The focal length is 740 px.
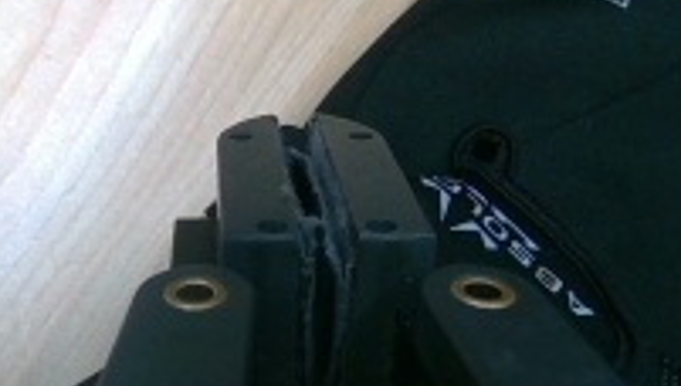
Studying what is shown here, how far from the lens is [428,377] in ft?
0.261

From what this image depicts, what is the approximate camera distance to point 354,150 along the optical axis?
110 mm

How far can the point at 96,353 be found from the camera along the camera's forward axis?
0.151 metres

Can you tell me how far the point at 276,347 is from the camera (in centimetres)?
8.8

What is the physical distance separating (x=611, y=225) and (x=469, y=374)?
0.412 ft

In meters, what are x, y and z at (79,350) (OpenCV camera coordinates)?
(-0.056, 0.034, 0.151)

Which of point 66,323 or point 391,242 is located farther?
point 66,323

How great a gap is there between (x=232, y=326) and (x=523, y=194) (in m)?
0.115

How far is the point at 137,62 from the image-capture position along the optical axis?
0.603 feet

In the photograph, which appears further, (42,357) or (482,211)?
(482,211)

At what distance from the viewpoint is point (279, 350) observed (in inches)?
3.45

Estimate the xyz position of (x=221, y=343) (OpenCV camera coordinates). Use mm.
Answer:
(-12, 15, 70)

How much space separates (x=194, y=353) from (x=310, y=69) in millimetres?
133

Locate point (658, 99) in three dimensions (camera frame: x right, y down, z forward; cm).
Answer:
(8.0, -2.4, 19.8)

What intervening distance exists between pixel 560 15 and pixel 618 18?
0.65 inches

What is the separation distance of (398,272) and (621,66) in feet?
0.439

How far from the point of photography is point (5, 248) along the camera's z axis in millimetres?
157

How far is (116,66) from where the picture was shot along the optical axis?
182 millimetres

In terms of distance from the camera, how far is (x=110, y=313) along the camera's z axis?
0.155m

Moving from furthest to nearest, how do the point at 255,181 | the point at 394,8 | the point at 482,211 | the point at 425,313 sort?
the point at 394,8
the point at 482,211
the point at 255,181
the point at 425,313

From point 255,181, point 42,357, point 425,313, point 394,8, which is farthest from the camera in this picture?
point 394,8

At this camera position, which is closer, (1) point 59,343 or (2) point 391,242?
(2) point 391,242
